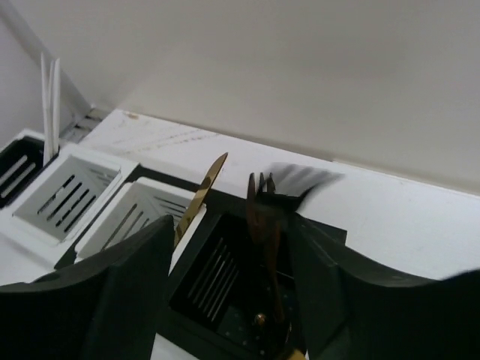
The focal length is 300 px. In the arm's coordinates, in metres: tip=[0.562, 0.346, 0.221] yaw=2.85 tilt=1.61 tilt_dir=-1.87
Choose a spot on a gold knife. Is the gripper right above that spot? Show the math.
Gold knife: pixel (193, 208)
Going straight down, the gripper lands at: (272, 327)
Error right in the picture ~ -0.040 m
Error up in the picture ~ 0.049 m
Picture right, in the arm's axes = (cos(yaw), sin(yaw)) = (cos(2.85), sin(2.85)) = (-0.958, 0.287)
Picture up, in the arm's axes = (-sin(yaw), cos(yaw)) = (-0.287, -0.958)
Move = error right * picture right + error up * picture up = -0.040 * (-0.958, 0.287) + 0.049 * (-0.287, -0.958) = (0.024, -0.058) m
Goal = tip + move = (0.562, 0.346) + (0.024, -0.058) = (0.586, 0.288) m
Length of the move = sqrt(0.024**2 + (-0.058)**2) = 0.063 m
Lined up (within 0.02 m)? 0.063 >= 0.02, so no
